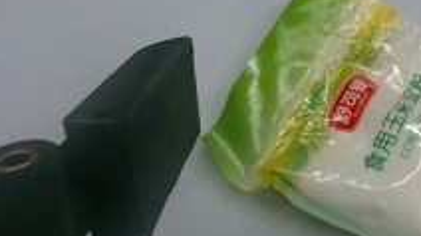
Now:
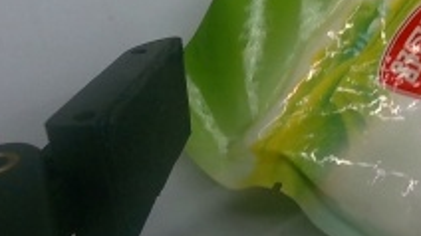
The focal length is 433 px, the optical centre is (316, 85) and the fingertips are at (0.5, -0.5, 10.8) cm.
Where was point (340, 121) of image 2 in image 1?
[304, 149]
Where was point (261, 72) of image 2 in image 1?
[260, 128]
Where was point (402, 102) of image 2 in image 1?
[339, 135]
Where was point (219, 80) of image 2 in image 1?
[238, 135]
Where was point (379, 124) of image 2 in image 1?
[326, 148]
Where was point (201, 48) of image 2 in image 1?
[226, 120]
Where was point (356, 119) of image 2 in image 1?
[313, 147]
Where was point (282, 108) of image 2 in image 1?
[273, 146]
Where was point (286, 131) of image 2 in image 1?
[276, 158]
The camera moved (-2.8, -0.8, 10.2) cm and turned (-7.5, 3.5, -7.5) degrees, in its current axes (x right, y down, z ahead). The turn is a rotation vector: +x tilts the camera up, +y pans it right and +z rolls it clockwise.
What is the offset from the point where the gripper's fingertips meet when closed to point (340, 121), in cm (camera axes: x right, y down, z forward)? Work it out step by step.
Match in image 1: (304, 149)
Lens distortion: small
Without the rotation = (304, 149) rotated by (7.5, -3.5, 7.5) degrees = (273, 88)
Shift in x = 273 - 340 = -67 px
Pixels from centre = 273 - 316 = -43 px
Depth = (focal length × move right - pixels from centre × move ahead) / shift = (433 × (-2.8) - (-43) × 10.2) / (-67) = (-1212.4 - (-438.6)) / (-67) = -773.8 / (-67) = 11.5 cm
Right of the camera = (x - centre x) × depth / focal length = (340 - 316) × 11.5 / 433 = 0.6 cm
Down from the camera = (y - centre y) × depth / focal length = (121 - 85) × 11.5 / 433 = 1.0 cm
Offset = (right, down, depth) - fingertips = (0.6, 1.0, 11.5) - (0.5, -0.5, 10.8) = (0.1, 1.5, 0.7) cm
Would closing now pinch that exact spot? maybe
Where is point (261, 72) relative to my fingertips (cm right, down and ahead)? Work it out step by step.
Match in image 1: (260, 128)
Lens distortion: small, but there's too little parallax to triangulate reliably
Depth ≈ 12.4 cm
Right of the camera = (x - centre x) × depth / focal length = (261 - 316) × 12.4 / 433 = -1.6 cm
Down from the camera = (y - centre y) × depth / focal length = (72 - 85) × 12.4 / 433 = -0.4 cm
Offset = (right, down, depth) - fingertips = (-1.6, -0.4, 12.4) - (0.5, -0.5, 10.8) = (-2.1, 0.1, 1.6) cm
Would closing now pinch that exact spot? no
